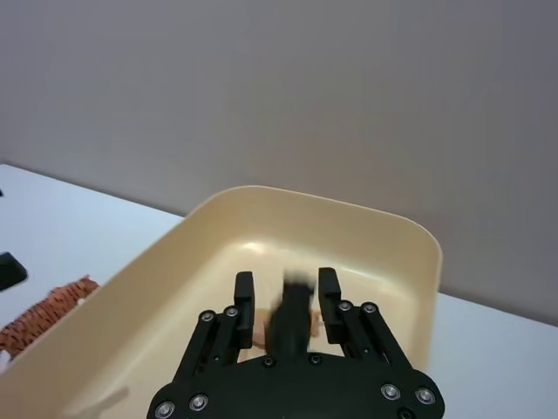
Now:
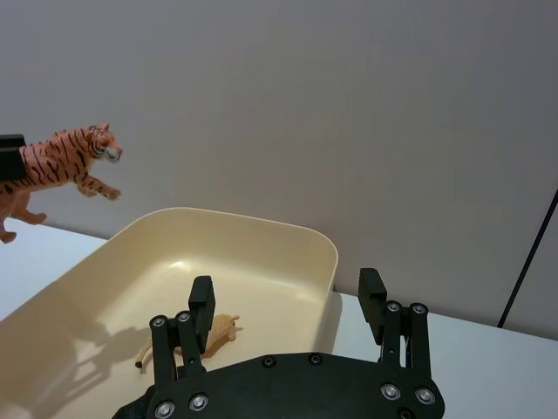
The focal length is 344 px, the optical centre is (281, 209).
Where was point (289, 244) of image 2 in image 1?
[378, 233]
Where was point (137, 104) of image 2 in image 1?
[214, 68]
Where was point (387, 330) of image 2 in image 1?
on the gripper
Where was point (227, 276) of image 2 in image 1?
[304, 262]
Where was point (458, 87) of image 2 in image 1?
out of view
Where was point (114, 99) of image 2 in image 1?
[189, 64]
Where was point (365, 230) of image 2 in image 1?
[475, 222]
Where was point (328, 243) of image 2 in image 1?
[428, 235]
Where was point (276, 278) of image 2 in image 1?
[358, 270]
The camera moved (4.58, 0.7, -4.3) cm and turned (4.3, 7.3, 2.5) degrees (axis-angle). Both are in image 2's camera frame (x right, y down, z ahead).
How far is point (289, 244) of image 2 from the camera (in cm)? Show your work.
In image 1: (378, 233)
Lens distortion: small
Without the rotation = (378, 233) rotated by (-4.3, -7.3, -2.5) degrees = (334, 255)
Parallax in x = 334 - 289 = 45 px
Pixels from centre = 334 - 281 = 53 px
Depth = (focal length * move right - pixels from centre * move ahead) / parallax = (344 * 4.58 - 53 * (-4.3)) / 45 = (1575.52 - (-227.9)) / 45 = 1803.42 / 45 = 40.1 cm
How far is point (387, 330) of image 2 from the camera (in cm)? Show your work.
In image 1: it moves with the camera, so can't triangulate
Estimated depth ≈ 14.7 cm
